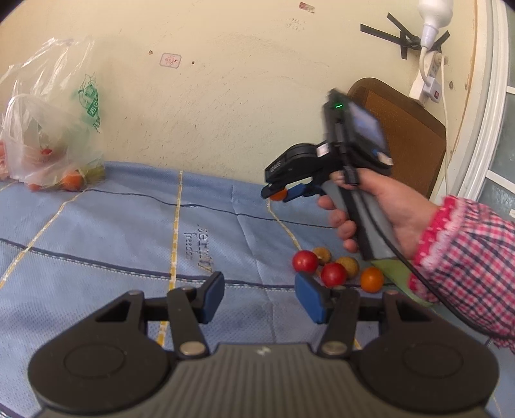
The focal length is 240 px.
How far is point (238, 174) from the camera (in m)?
0.443
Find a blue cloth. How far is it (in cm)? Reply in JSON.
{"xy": [108, 244], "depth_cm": 20.2}
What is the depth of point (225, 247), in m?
0.261
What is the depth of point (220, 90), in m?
0.360
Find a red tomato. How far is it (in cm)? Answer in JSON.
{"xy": [304, 260], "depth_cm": 24.8}
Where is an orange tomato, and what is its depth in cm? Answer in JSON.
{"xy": [372, 279], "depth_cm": 24.5}
